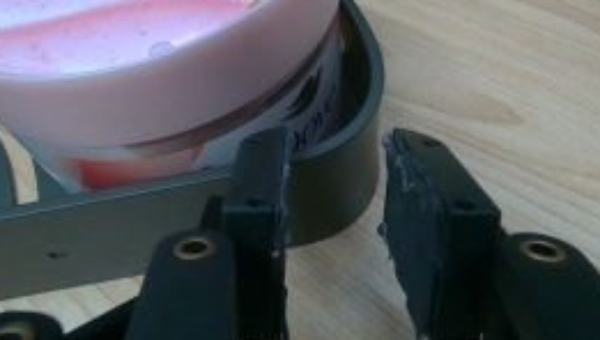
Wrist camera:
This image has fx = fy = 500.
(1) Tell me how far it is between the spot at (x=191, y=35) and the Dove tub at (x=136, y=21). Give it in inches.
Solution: 0.5 inches
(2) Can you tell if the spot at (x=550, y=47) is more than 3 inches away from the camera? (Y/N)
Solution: Y
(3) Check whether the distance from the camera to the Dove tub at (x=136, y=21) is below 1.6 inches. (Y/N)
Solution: N
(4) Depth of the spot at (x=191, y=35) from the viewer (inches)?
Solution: 3.4 inches
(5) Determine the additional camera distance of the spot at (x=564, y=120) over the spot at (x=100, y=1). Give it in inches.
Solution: 2.4 inches
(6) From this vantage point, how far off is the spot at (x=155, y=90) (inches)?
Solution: 3.4 inches
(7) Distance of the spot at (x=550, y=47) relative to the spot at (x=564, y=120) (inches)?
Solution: 1.3 inches
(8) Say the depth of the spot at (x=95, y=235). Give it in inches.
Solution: 4.7 inches
